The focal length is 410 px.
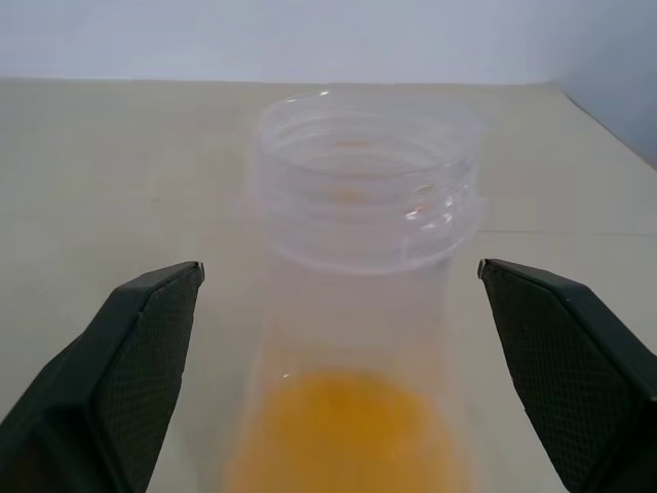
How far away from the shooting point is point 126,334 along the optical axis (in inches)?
2.47

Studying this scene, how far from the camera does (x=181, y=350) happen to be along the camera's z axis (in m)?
0.085

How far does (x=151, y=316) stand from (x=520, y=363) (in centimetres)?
7.3

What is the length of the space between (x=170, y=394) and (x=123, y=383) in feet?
0.065

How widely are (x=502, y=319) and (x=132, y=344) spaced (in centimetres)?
7.6

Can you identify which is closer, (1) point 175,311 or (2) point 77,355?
(2) point 77,355

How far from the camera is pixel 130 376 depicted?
0.205 feet

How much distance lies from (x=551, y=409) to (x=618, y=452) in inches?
0.52

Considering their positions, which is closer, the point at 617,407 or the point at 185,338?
the point at 617,407

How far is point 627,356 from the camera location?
0.059 m

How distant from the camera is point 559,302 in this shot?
70mm

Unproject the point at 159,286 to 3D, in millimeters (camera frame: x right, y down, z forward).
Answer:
(-31, 8, 77)

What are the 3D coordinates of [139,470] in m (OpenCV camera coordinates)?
(-0.030, 0.037, 0.066)

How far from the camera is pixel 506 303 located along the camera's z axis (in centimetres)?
9.0

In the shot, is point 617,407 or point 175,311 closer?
point 617,407

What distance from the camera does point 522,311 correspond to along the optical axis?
8.3 centimetres

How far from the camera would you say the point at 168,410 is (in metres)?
0.079

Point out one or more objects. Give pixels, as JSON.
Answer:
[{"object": "big conical flask", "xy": [364, 309]}]
